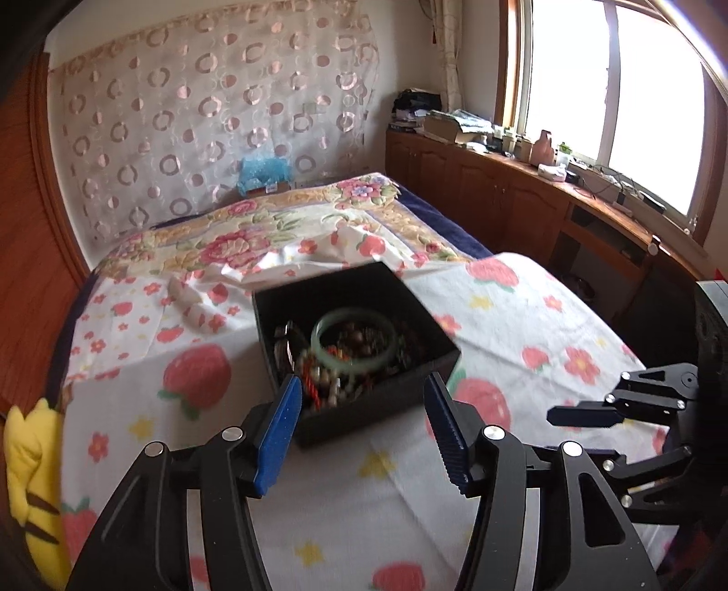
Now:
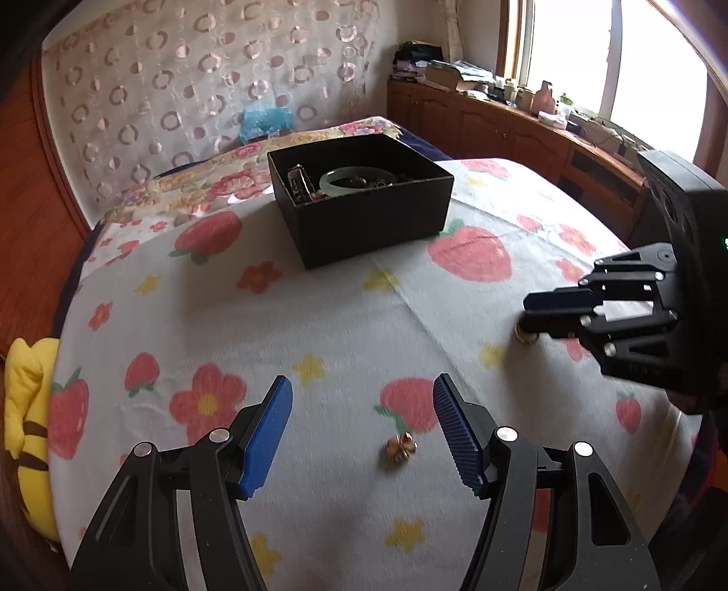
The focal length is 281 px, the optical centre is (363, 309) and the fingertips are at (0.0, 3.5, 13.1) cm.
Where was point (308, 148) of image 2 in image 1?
[299, 286]
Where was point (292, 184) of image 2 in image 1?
[278, 365]
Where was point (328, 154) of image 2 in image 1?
[321, 291]
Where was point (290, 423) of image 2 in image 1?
out of view
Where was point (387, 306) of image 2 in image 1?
[382, 496]
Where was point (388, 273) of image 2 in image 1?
[383, 456]
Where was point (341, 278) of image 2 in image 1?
[338, 461]
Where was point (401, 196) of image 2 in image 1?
[400, 387]
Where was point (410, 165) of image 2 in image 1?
[410, 308]
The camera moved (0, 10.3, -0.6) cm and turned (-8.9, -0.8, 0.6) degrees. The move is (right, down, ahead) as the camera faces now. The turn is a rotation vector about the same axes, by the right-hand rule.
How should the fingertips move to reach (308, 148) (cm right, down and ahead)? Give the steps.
Match in image 1: (299, 286)
Lens distortion: too large to triangulate
Estimated depth ≈ 24.2 cm
Right of the camera ≈ -5.5 cm
Down from the camera ≈ -15.9 cm
Offset = (right, down, depth) - fingertips = (-5.5, -15.9, 24.2) - (0.0, 3.5, 13.1) = (-5.5, -19.4, 11.1) cm
Would the fingertips close on that exact spot? no
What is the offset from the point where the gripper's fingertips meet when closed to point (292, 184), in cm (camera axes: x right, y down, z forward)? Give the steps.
Match in image 1: (278, 365)
Lens distortion: too large to triangulate
Estimated depth ≈ 19.2 cm
Right of the camera ≈ -5.4 cm
Down from the camera ≈ -9.4 cm
Offset = (right, down, depth) - fingertips = (-5.4, -9.4, 19.2) - (0.0, 3.5, 13.1) = (-5.4, -12.9, 6.1) cm
Would the fingertips close on that exact spot? no
